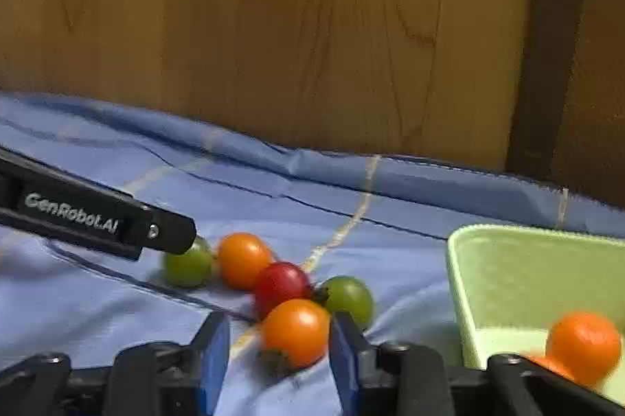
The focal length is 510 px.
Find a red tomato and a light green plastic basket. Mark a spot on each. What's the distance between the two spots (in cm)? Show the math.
Red tomato: pixel (282, 281), depth ≈ 22.8 cm
Light green plastic basket: pixel (515, 281), depth ≈ 23.1 cm
Offset across the image ≈ 11.6 cm
Depth offset = 23.1 − 22.8 = 0.3 cm
Straight-line distance = √(offset across the image² + depth offset²) = √(11.6² + 0.3²) = 11.6 cm
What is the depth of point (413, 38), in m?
0.37
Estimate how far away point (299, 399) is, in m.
0.19
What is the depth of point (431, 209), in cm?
37.4
